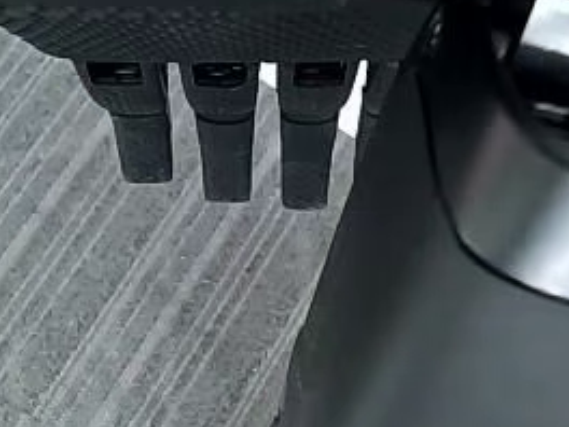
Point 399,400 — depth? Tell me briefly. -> That's 0.07 metres.
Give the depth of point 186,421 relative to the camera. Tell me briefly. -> Estimated at 0.64 metres.
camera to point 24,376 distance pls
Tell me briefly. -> Looks like 0.62 metres.
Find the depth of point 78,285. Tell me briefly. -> Somewhere near 0.64 metres.
